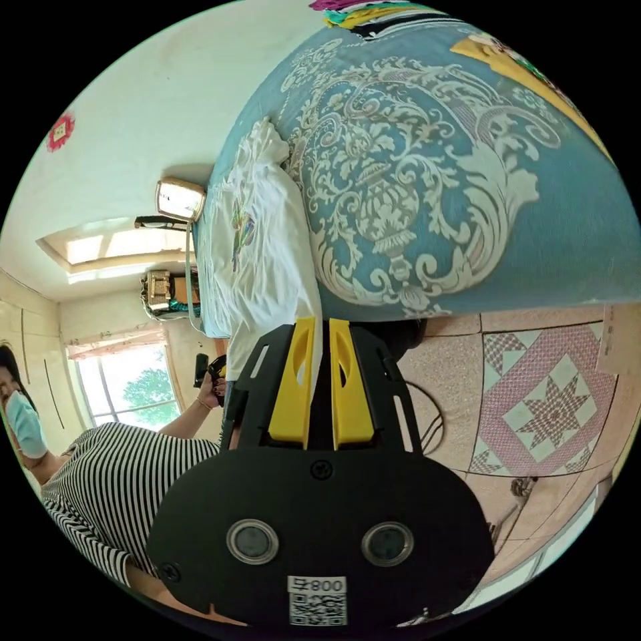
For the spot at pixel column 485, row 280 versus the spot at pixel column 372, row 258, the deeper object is the spot at pixel column 372, row 258.
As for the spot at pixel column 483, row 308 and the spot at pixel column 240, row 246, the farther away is the spot at pixel column 240, row 246.
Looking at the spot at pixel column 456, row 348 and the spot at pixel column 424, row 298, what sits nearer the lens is the spot at pixel column 424, row 298.
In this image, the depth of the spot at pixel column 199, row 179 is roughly 0.858 meters.
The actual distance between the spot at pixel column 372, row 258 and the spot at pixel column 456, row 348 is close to 0.636 meters.
